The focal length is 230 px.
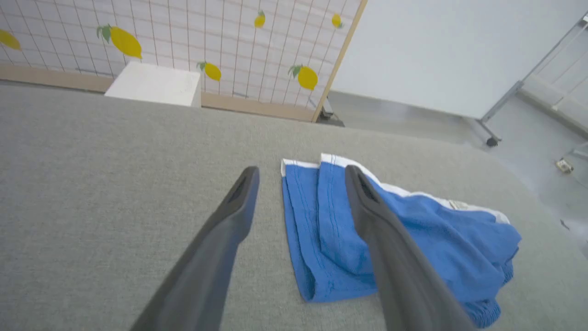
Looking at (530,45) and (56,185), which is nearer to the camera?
(56,185)

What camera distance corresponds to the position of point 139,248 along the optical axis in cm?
18.2

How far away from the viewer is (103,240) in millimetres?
178

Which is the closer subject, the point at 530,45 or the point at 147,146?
the point at 147,146

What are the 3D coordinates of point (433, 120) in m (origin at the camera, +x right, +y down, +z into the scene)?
(0.852, -0.218, 1.342)

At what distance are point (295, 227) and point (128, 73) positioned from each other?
29.00 inches

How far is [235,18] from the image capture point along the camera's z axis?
0.65m

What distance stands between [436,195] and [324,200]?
0.20 metres

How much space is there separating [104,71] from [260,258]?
853mm

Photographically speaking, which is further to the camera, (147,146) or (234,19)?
(234,19)

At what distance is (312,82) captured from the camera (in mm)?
836

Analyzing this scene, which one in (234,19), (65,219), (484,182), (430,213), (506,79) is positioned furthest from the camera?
(506,79)

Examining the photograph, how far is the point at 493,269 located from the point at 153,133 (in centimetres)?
38.8

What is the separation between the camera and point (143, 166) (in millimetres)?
235

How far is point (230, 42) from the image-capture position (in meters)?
0.70

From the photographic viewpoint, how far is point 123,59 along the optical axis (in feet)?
2.27

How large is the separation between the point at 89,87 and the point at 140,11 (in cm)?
34.5

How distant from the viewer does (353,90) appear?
109.4 centimetres

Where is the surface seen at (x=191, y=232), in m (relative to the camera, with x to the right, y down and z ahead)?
(-0.091, 0.068, 0.202)

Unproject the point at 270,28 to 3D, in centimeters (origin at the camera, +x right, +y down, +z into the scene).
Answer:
(-6.8, -39.1, 68.0)

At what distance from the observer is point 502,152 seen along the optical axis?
1.34 meters

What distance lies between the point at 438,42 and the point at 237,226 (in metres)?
1.21

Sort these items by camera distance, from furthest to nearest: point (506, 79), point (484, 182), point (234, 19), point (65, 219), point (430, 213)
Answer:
point (506, 79) → point (234, 19) → point (484, 182) → point (430, 213) → point (65, 219)
